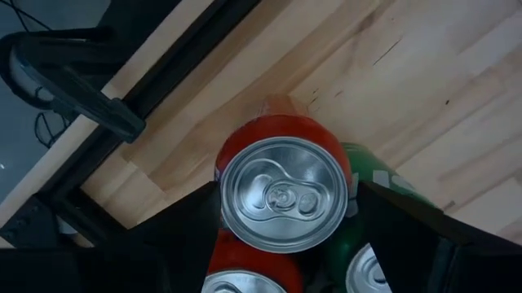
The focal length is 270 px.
Operator: Looking at the gripper, is the silver-topped can near (364, 276) off to its left or its right?
Robot: Right.
Operator: Looking at the gripper, is the green can near (345, 245) off to its left or its right?
Robot: Right.
Operator: Looking at the gripper, is the red can near (234, 256) off to its left or its right?
Robot: Left.
